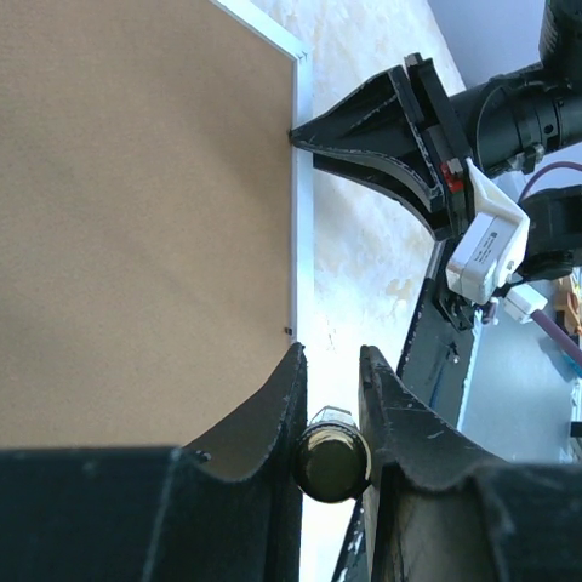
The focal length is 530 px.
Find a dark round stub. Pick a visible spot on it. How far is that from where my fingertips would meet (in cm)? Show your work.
Where the fingertips would meet: at (335, 359), depth ~ 14.9 cm
Dark round stub: at (332, 454), depth ~ 9.8 cm
Forward = object depth - fingertip depth = 9.8 - 14.9 = -5.1 cm
Right of the fingertips ~ -0.1 cm
Down from the fingertips ~ 1.1 cm
Straight-line distance = sqrt(forward**2 + right**2 + down**2) = sqrt((-5.1)**2 + (-0.1)**2 + 1.1**2) = 5.2 cm
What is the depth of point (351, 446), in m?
0.10
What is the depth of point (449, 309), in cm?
56.8
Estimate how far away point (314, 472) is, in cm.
9.8
